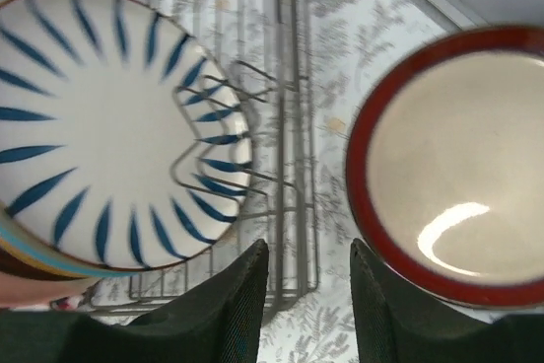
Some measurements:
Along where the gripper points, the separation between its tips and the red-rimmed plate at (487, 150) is thirteen centimetres.
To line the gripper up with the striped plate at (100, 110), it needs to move fourteen centimetres left.
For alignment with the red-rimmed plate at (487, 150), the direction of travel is right.
